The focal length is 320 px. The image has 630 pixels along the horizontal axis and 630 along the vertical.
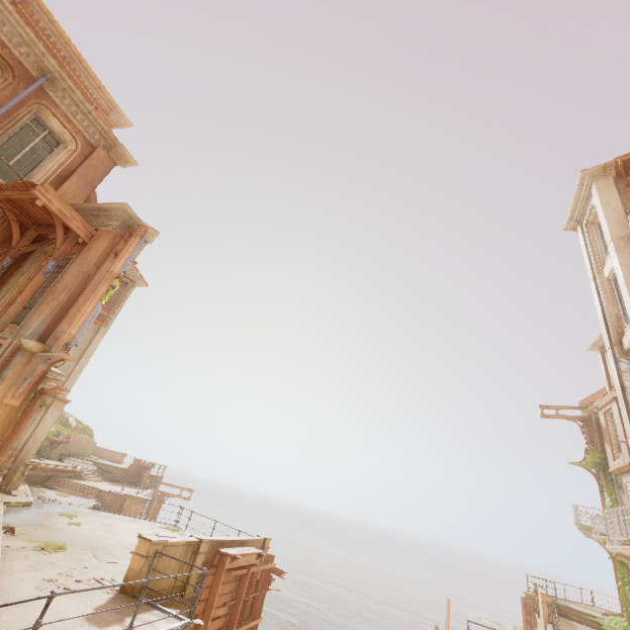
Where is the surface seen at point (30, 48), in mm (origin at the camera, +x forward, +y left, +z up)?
(10012, 8876, 8341)

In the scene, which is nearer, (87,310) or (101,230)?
(87,310)

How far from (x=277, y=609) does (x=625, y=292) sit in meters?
43.8

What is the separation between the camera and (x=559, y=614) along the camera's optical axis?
20191 millimetres

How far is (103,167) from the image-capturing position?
12326 mm

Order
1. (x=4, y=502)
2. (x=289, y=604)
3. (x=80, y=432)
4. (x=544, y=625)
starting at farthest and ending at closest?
(x=289, y=604), (x=80, y=432), (x=544, y=625), (x=4, y=502)

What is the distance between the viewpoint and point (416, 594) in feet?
218

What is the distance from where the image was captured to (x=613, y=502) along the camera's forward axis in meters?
21.0

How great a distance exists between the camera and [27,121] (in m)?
10.5

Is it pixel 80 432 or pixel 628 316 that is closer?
pixel 628 316

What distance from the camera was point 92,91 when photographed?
14867 millimetres

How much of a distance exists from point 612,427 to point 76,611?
2823cm

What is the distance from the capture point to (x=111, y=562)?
33.2 ft

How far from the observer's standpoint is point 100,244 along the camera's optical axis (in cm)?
954

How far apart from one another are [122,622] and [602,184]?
23840mm

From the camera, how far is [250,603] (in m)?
13.4

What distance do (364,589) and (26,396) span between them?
231ft

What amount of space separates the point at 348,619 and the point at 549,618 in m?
32.5

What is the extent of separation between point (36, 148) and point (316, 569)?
76555 millimetres

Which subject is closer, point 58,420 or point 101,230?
point 101,230

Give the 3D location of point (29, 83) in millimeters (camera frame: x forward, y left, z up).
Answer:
(10199, 9066, 7365)

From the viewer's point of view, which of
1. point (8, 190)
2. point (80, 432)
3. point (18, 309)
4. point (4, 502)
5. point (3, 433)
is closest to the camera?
point (3, 433)

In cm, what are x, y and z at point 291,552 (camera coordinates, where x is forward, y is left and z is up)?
(7521, 541, -5483)
